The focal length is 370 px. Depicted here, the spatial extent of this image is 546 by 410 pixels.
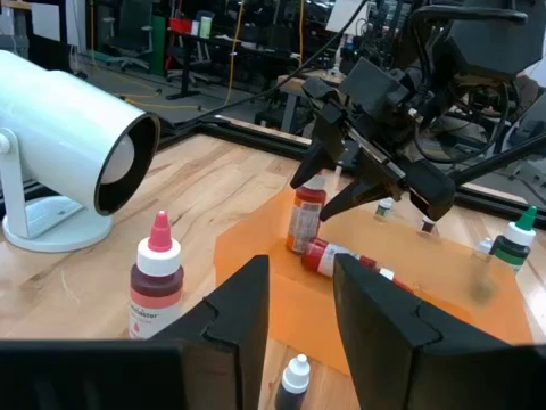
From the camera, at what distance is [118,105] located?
0.33 metres

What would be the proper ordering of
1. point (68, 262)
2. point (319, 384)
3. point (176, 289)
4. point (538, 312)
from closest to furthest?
point (176, 289)
point (319, 384)
point (68, 262)
point (538, 312)

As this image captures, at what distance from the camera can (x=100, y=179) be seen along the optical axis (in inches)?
12.20

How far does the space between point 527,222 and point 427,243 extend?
105 millimetres

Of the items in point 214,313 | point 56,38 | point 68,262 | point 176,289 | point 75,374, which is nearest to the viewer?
point 75,374

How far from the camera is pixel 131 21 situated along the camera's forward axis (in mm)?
4106

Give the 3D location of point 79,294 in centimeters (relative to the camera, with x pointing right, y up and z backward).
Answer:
(-16.8, -7.7, -31.5)

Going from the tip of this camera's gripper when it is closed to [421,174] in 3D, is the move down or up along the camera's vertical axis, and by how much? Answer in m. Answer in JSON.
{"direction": "up", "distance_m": 0.046}

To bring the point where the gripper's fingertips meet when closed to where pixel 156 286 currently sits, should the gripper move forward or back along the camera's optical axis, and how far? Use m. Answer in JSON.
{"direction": "forward", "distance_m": 0.124}

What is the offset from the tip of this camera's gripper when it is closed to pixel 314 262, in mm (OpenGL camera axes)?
(36, -42, -292)

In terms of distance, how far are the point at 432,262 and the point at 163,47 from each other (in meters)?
4.42

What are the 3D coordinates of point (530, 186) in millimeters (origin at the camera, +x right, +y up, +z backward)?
(3074, 224, -4374)

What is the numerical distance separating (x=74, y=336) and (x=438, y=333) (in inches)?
11.48

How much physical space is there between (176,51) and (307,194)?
431.0cm

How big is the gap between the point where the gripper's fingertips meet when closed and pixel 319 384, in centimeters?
21.1

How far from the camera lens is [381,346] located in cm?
6.9

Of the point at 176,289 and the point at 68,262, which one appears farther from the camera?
the point at 68,262

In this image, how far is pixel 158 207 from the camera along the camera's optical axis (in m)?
0.48

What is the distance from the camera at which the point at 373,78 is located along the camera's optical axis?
303 mm

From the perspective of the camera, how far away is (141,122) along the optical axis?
0.35 meters

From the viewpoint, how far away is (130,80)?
13.513ft

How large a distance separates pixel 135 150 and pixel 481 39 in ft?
1.04

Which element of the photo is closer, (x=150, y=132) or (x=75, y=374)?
(x=75, y=374)

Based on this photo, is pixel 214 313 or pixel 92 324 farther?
pixel 92 324

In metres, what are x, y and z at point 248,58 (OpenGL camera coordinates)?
(-0.263, 1.567, -3.956)

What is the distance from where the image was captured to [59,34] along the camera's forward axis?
3.65 meters

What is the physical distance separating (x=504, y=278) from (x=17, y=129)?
469 mm
